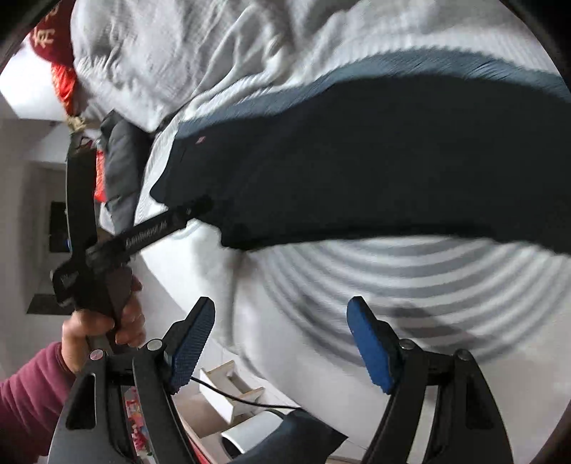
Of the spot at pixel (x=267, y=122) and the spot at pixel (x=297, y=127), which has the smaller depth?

spot at pixel (x=297, y=127)

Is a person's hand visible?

Yes, on the left.

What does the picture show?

A dark garment is spread out on a pale, striped bedsheet, with black gripper fingers in the foreground and a person's hand holding a black gripper device on the left.

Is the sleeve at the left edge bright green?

No, the sleeve is a dark pinkish red.

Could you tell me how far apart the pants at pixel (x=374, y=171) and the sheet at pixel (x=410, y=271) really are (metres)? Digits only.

0.079

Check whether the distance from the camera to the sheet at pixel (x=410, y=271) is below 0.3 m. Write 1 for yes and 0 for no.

1

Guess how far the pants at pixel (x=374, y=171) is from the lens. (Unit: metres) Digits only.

0.151

